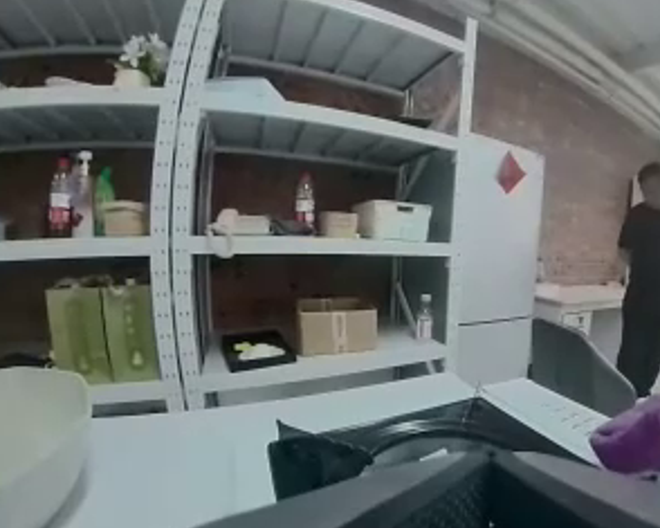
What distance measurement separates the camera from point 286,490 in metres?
0.220

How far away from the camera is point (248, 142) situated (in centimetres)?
158.1

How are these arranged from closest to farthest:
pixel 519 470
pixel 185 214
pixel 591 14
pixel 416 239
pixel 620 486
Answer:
1. pixel 620 486
2. pixel 519 470
3. pixel 185 214
4. pixel 416 239
5. pixel 591 14

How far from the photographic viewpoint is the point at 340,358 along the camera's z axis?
1245 mm

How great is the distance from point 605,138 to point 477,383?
272.1cm

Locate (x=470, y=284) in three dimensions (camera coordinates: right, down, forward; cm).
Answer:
(59.9, 8.5, 139.6)

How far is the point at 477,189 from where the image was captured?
1.368 m

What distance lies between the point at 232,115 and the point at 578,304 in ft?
6.791

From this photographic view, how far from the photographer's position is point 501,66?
81.17 inches

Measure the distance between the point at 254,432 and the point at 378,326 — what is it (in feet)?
4.154

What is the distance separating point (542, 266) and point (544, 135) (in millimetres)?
1056

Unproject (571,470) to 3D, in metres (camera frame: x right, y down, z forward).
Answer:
(0.062, 0.060, 0.068)

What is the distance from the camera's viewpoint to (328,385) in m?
1.881

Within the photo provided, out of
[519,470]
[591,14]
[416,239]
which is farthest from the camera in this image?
[591,14]

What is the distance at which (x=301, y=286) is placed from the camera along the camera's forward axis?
1.840 meters

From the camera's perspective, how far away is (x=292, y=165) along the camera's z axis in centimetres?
177.2

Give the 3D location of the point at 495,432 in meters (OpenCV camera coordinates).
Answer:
(0.132, 0.148, 0.248)

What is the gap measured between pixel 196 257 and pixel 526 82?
2.456 meters

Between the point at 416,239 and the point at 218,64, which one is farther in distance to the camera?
the point at 218,64

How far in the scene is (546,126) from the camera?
218.9 centimetres

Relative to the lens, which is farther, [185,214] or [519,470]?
[185,214]

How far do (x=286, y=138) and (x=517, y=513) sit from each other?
154.5cm

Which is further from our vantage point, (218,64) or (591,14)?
(591,14)
